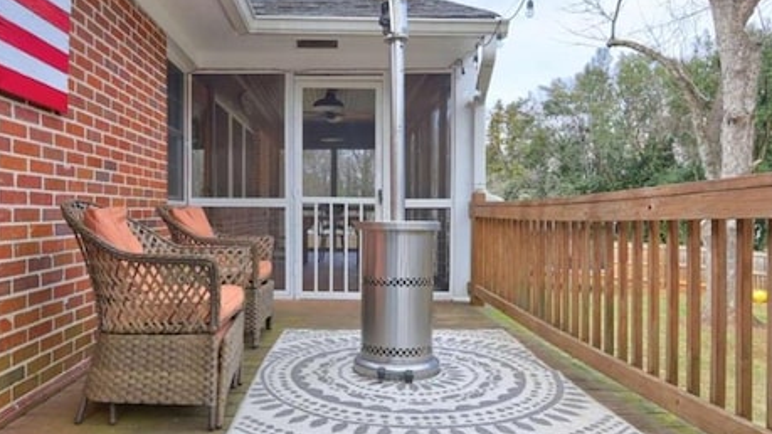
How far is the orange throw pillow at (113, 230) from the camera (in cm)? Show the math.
Endpoints: (86, 211), (143, 252)
Physical size: about 29.9 cm
Apparent size = sqrt((143 - 86)^2 + (252 - 211)^2) = 70 px
Focal length: about 550 px
Distance from the camera = focal length * physical size / apparent size = 550 * 29.9 / 70 = 234.9 cm
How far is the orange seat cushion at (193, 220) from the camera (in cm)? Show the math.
Endpoints: (177, 206), (212, 237)
Physical size: about 32.3 cm
Apparent size = sqrt((212 - 177)^2 + (237 - 206)^2) = 47 px
Distance from the camera = focal length * physical size / apparent size = 550 * 32.3 / 47 = 378.0 cm
